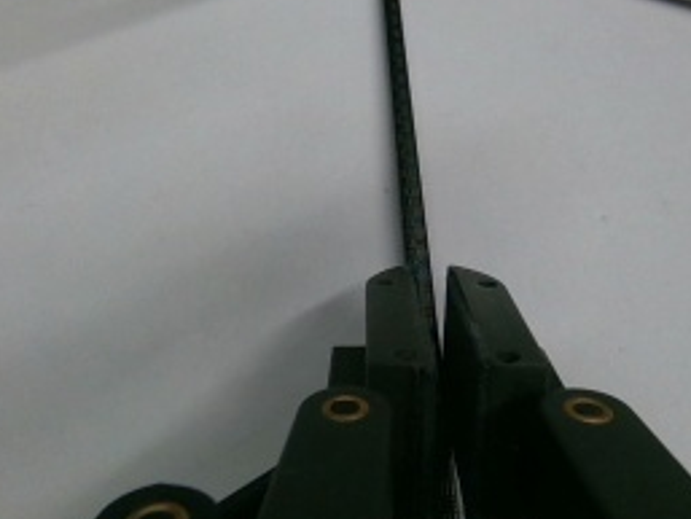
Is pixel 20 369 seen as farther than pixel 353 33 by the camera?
No

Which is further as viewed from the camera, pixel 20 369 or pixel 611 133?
pixel 611 133

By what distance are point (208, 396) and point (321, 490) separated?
5.6cm

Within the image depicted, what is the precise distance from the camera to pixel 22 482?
0.327ft

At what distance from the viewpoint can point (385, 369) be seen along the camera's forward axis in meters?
0.074

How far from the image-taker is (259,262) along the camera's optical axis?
4.76 inches

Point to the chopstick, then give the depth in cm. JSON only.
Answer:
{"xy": [410, 197], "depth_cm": 12.9}

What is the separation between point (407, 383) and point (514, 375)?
1.4 cm

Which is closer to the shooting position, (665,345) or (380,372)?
(380,372)

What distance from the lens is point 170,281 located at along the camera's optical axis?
0.118 m

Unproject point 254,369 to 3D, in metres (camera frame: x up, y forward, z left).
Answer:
(-0.021, 0.111, 0.017)

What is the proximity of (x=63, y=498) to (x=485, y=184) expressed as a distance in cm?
10.4

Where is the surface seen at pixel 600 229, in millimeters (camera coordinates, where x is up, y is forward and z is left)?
(7, 129, -58)

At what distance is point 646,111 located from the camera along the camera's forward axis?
0.481 ft

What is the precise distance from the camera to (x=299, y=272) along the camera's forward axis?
0.120 meters

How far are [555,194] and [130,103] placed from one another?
0.100 m

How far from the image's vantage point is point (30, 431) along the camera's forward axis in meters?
0.104

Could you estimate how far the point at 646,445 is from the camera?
61mm
